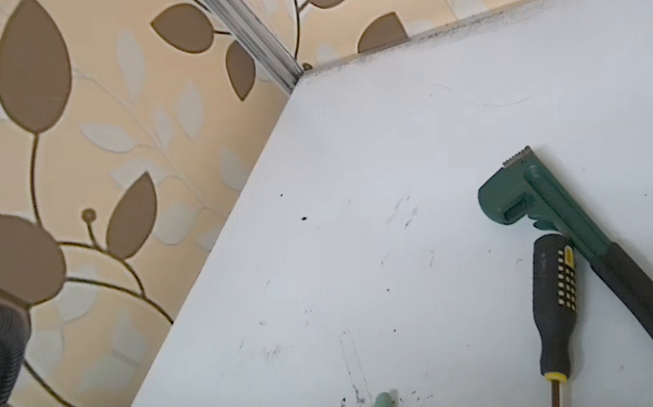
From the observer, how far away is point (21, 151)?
25.23 inches

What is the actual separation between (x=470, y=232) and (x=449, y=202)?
0.142 feet

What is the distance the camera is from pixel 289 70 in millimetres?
879

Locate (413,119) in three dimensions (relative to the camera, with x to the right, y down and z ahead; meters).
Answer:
(0.101, -0.090, 0.597)

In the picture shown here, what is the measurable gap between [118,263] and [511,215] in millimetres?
504

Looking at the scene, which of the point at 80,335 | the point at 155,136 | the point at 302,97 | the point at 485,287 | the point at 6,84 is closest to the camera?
the point at 485,287

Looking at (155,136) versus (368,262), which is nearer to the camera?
(368,262)

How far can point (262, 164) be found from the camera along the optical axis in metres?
0.765

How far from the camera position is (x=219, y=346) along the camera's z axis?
0.592 m

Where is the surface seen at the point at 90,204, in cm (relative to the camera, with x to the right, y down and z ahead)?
(-28.6, -0.1, 69.1)

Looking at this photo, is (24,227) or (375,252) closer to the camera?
(375,252)

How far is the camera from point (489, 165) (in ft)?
1.581

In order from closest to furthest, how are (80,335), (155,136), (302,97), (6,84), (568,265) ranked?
(568,265) → (6,84) → (80,335) → (155,136) → (302,97)

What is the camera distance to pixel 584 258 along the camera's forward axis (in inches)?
14.22

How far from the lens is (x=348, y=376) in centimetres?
45.5

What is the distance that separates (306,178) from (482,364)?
1.140ft

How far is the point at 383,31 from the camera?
2.454ft

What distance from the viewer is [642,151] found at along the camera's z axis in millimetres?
389

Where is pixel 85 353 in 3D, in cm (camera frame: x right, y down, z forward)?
(-28.4, 16.7, 68.1)

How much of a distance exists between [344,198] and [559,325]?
0.296 m

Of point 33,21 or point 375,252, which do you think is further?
point 33,21

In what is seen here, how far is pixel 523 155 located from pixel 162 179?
0.501m

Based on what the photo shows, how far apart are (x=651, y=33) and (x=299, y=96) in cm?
49.4
